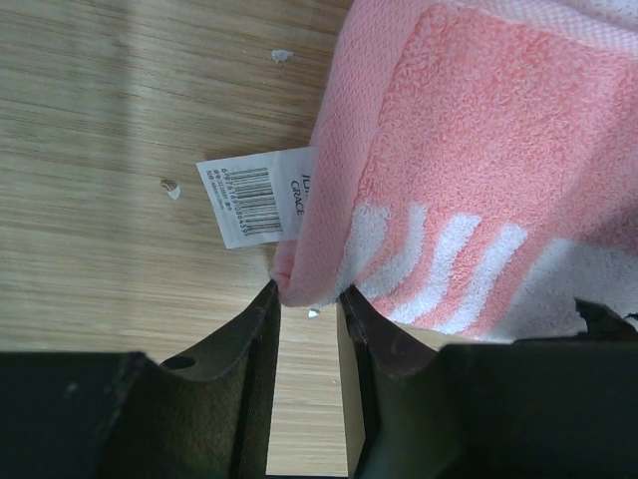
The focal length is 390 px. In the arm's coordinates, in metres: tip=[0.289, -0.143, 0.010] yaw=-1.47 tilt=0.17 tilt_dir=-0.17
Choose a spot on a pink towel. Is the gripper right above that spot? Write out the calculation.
Pink towel: pixel (473, 200)
Where the gripper would land: (311, 289)
Error right in the image ≈ 0.049 m
Error up in the image ≈ 0.043 m
Image right, in the arm's axes = (cos(yaw), sin(yaw)) = (cos(-1.47), sin(-1.47)) = (0.101, -0.995)
Image up, in the arm's axes = (-sin(yaw), cos(yaw)) = (0.995, 0.101)
Move = error right × image right + error up × image up = 0.049 × (0.101, -0.995) + 0.043 × (0.995, 0.101) = (0.048, -0.044) m
New position = tip + move = (0.289, -0.143) + (0.048, -0.044) = (0.337, -0.187) m
Distance to move = √(0.048² + (-0.044)²) = 0.065 m
Lined up (within 0.02 m)? 0.065 ≥ 0.02, so no
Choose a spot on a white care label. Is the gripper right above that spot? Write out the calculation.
White care label: pixel (257, 192)
Where the gripper would land: (311, 289)
Error right in the image ≈ -0.017 m
Error up in the image ≈ 0.044 m
Image right, in the arm's axes = (cos(yaw), sin(yaw)) = (cos(-1.47), sin(-1.47)) = (0.101, -0.995)
Image up, in the arm's axes = (-sin(yaw), cos(yaw)) = (0.995, 0.101)
Move = error right × image right + error up × image up = -0.017 × (0.101, -0.995) + 0.044 × (0.995, 0.101) = (0.042, 0.021) m
New position = tip + move = (0.289, -0.143) + (0.042, 0.021) = (0.331, -0.122) m
Distance to move = √(0.042² + 0.021²) = 0.047 m
Lined up (within 0.02 m)? 0.047 ≥ 0.02, so no
